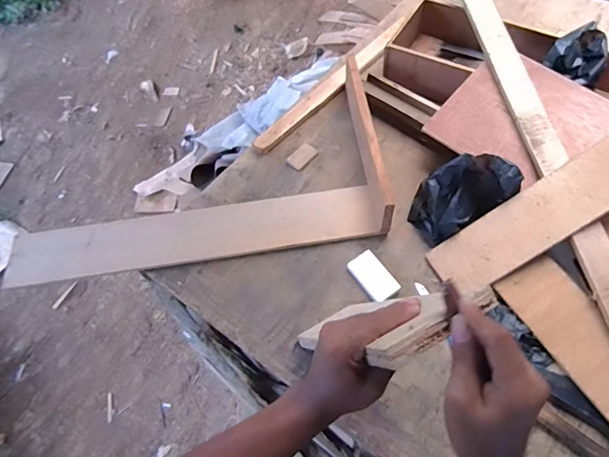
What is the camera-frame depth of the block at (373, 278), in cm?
84.5
